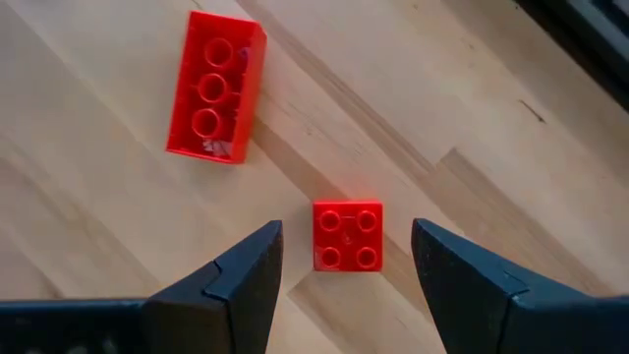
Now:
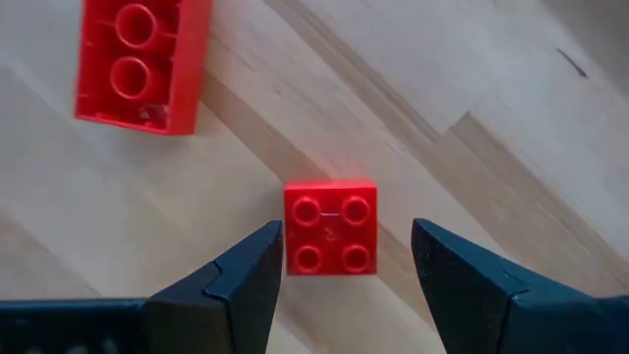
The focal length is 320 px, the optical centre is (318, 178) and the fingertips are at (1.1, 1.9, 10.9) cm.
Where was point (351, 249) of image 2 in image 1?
[363, 250]
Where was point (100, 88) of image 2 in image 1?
[184, 131]
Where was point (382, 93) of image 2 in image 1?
[388, 134]
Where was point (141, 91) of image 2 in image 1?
[212, 132]
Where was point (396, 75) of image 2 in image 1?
[398, 120]
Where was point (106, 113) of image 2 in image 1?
[187, 148]
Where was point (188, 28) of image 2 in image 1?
[247, 87]
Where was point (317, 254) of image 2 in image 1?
[337, 253]
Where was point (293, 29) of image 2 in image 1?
[320, 86]
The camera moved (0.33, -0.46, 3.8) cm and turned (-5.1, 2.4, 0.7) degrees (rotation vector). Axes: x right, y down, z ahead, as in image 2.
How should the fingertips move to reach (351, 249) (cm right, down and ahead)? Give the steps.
In image 1: (363, 250)
Lens distortion: small
Without the rotation = (363, 250) rotated by (5.1, -2.4, -0.7) degrees = (349, 220)
Disparity in y = 220 − 249 = -29 px
Pixels from centre = 220 − 178 = 42 px
Depth = (focal length × move down − pixels from centre × move ahead) / disparity = (320 × (-0.46) − 42 × 3.8) / (-29) = (-147.2 − 159.6) / (-29) = -306.8 / (-29) = 10.6 cm
Right of the camera = (x − centre x) × depth / focal length = (351 − 318) × 10.6 / 320 = 1.1 cm
Down from the camera = (y − centre y) × depth / focal length = (249 − 178) × 10.6 / 320 = 2.4 cm
Offset = (right, down, depth) − fingertips = (1.1, 2.4, 10.6) − (1.1, 1.9, 10.9) = (0.0, 0.5, -0.3) cm
Between the fingers? yes
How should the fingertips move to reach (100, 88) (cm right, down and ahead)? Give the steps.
In image 1: (184, 131)
Lens distortion: small
Without the rotation = (184, 131) rotated by (5.1, -2.4, -0.7) degrees = (165, 102)
Disparity in x = 165 − 100 = 65 px
Pixels from centre = 165 − 318 = -153 px
Depth = (focal length × move right − pixels from centre × move ahead) / disparity = (320 × 0.33 − (-153) × 3.8) / 65 = (105.6 − (-581.4)) / 65 = 687 / 65 = 10.6 cm
Right of the camera = (x − centre x) × depth / focal length = (100 − 318) × 10.6 / 320 = -7.2 cm
Down from the camera = (y − centre y) × depth / focal length = (88 − 178) × 10.6 / 320 = -3.0 cm
Offset = (right, down, depth) − fingertips = (-7.2, -3.0, 10.6) − (1.1, 1.9, 10.9) = (-8.3, -4.9, -0.3) cm
Between the fingers? no
